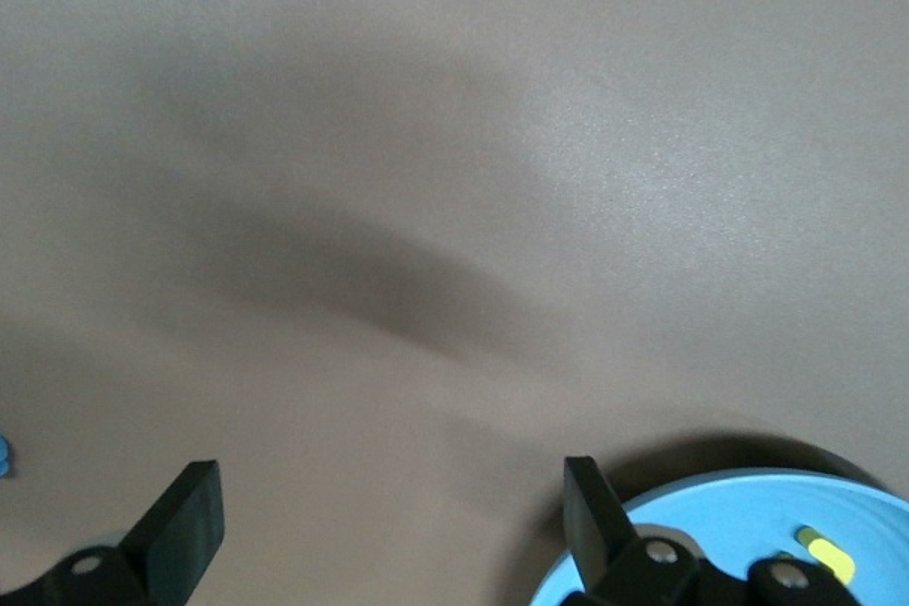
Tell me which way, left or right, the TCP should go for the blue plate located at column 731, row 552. Right.
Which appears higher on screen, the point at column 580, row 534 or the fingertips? The fingertips.
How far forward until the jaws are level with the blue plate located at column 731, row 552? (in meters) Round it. Roughly 0.07 m.
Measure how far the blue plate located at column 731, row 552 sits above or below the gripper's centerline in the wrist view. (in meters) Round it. Down 0.07 m.
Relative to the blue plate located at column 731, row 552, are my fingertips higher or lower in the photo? Higher.
